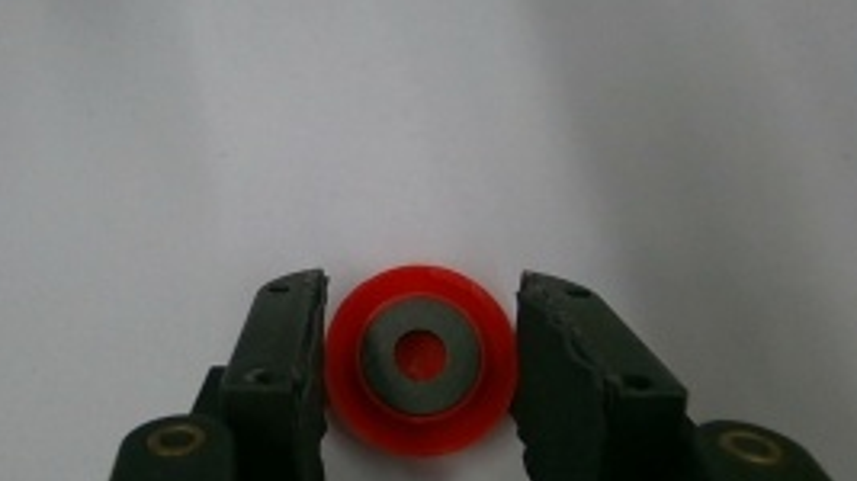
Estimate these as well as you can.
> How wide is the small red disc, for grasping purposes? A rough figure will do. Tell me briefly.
Best guess: 2 cm.
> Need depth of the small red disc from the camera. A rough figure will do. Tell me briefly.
About 9 cm from the camera.
